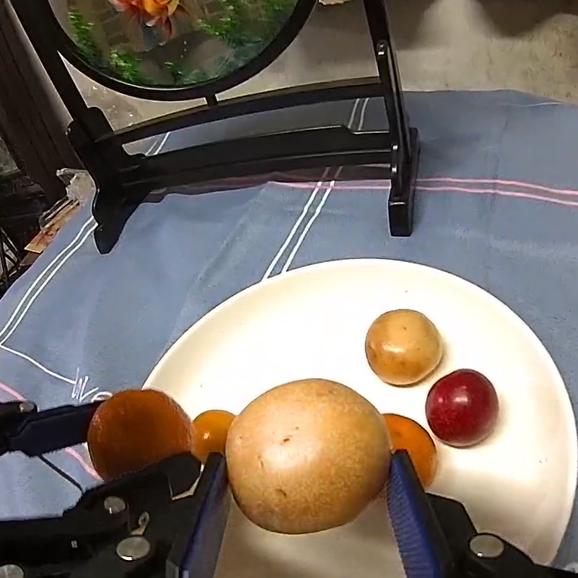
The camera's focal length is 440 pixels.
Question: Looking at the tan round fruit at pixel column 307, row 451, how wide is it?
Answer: 43 mm

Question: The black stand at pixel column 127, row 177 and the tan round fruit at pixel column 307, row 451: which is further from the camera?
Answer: The black stand

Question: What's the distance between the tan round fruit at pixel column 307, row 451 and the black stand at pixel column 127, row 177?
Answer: 489 mm

